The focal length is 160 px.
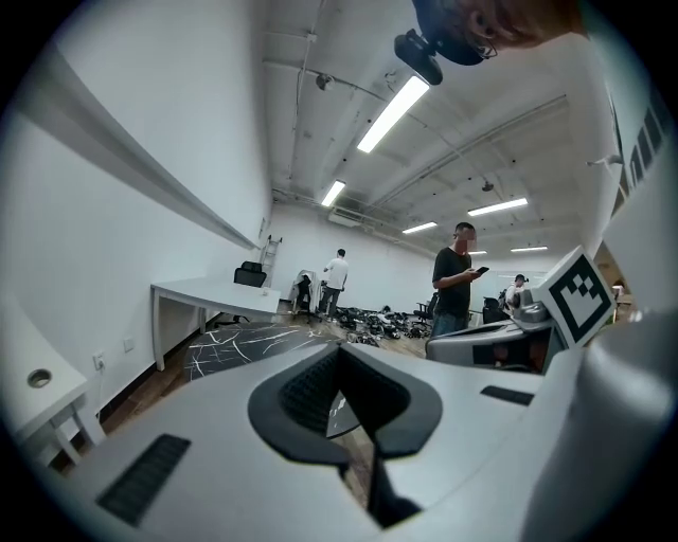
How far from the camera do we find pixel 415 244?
5793 millimetres

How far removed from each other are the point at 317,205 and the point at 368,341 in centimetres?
395.9

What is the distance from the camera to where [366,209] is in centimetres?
471.1

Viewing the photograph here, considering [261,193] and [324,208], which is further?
[324,208]

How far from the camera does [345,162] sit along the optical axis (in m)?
2.87

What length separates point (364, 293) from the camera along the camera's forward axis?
17.255ft

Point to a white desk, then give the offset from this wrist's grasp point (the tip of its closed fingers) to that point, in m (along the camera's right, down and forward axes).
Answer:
[212, 292], offset (-1.033, 0.152, 0.991)

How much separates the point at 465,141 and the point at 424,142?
655 millimetres

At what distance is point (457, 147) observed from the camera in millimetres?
1806

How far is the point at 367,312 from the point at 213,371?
4.79m

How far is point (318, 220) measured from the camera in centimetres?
488.0

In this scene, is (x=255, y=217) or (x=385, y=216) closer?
(x=255, y=217)

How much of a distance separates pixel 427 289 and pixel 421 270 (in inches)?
34.66

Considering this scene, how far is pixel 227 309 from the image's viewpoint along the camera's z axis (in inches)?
37.48

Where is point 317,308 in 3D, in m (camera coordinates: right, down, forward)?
(-0.405, 0.803, 3.052)

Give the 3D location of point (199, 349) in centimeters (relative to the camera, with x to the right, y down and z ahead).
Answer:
(-50.8, 30.3, 43.9)

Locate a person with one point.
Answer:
(457, 284)

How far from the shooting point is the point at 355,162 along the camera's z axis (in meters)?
2.83

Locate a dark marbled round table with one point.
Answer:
(245, 343)

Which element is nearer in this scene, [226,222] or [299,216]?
[226,222]
